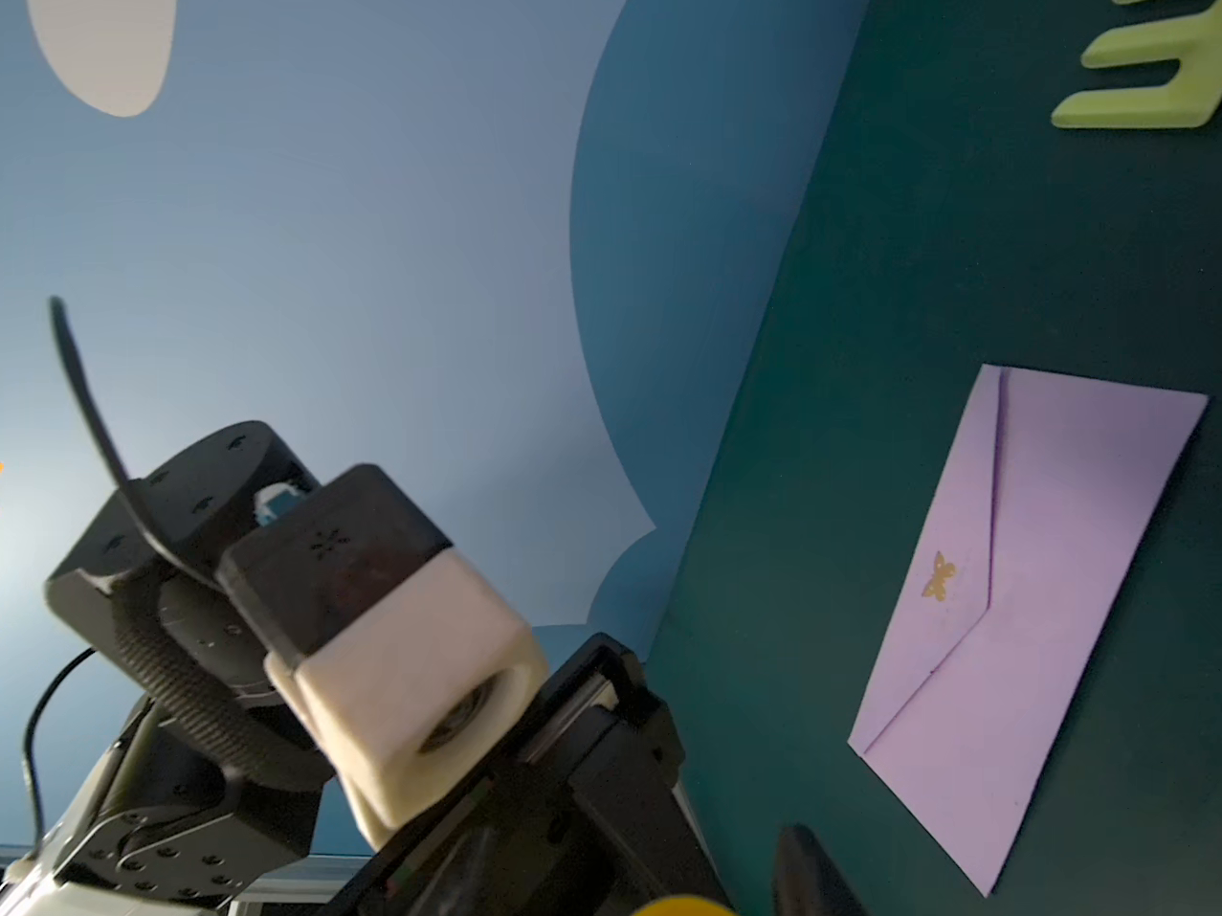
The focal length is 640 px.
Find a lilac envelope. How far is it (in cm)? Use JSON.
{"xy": [1066, 450], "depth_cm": 30.1}
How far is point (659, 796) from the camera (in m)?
0.154
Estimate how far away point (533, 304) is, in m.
0.567
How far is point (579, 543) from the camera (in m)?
0.657
